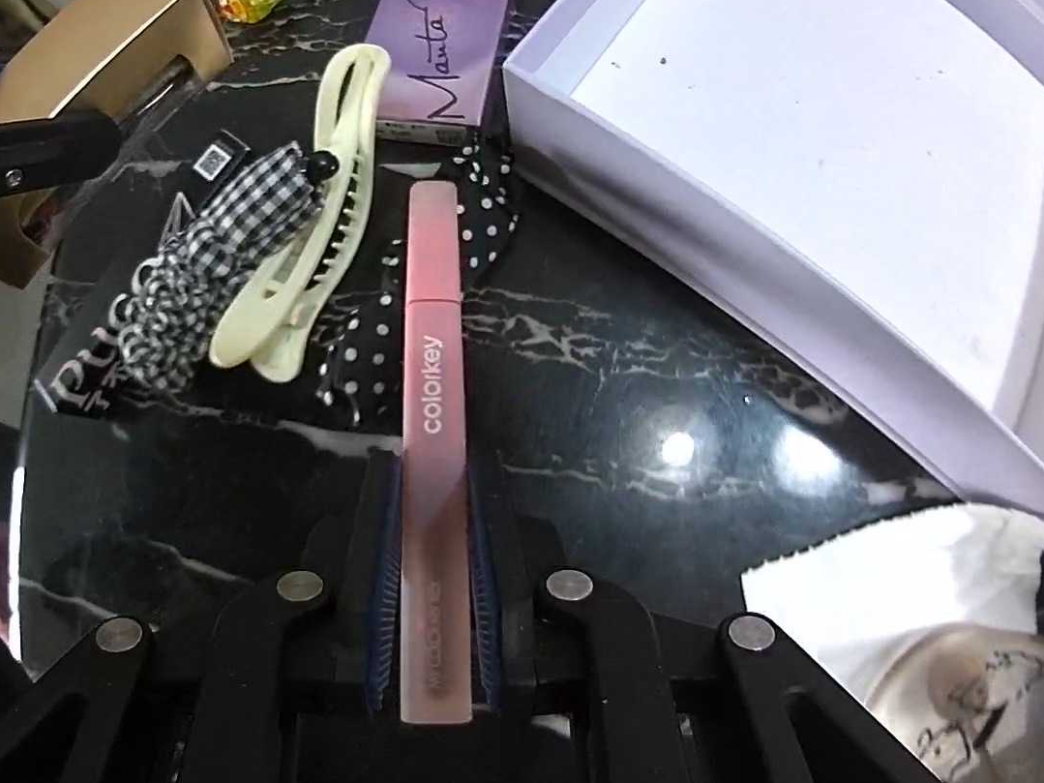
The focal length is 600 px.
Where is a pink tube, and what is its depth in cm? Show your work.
Position in the image: (434, 368)
Edge pixels: (402, 452), (466, 452)
Size in the image = 466 − 402 = 64 px
Physical size ≈ 1.2 cm
Distance = focal length × physical size / size in the image = 600 × 1.2 / 64 = 11.2 cm
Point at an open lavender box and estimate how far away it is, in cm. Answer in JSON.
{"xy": [815, 87], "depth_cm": 18.2}
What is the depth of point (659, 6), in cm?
20.0
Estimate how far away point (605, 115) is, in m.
0.192
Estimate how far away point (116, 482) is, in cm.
19.5
